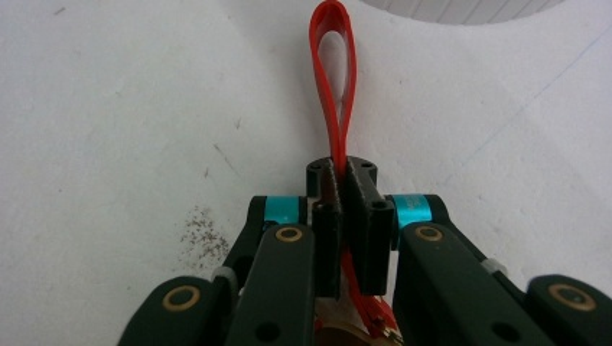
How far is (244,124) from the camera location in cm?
11.4

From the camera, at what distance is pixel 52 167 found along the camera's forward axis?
112 mm

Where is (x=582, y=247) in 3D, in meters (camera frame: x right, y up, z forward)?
(0.097, -0.026, 0.109)

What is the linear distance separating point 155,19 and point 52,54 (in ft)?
0.133

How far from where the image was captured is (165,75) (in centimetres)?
11.7

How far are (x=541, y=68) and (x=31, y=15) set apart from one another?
0.197 meters

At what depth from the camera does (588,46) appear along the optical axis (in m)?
0.120

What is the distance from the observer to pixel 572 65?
0.119m

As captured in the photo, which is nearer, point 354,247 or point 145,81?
point 354,247

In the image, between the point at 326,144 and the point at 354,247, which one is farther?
the point at 326,144

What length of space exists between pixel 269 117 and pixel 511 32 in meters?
0.100

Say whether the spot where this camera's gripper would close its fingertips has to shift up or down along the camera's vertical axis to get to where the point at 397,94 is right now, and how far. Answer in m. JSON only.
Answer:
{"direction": "up", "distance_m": 0.035}

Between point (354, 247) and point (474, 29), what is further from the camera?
point (474, 29)

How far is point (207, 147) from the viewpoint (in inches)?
4.44

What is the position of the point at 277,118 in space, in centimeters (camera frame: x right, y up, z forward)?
(-1.0, 2.0, 11.4)

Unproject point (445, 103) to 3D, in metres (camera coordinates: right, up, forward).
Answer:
(0.052, 0.026, 0.116)

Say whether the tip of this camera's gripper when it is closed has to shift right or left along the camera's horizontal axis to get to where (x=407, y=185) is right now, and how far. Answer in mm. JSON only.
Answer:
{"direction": "right", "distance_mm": 27}

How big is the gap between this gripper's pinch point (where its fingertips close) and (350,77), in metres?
0.042

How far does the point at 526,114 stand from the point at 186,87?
12.7 centimetres

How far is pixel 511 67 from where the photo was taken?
0.119 meters

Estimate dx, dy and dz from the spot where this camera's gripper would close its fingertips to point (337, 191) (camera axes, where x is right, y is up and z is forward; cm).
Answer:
(-0.1, 0.2, -3.0)

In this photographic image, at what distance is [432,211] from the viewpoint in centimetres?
8.0

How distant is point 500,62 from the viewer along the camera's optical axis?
11.9cm

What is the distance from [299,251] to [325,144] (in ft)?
0.180

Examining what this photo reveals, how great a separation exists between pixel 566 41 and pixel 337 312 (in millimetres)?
133
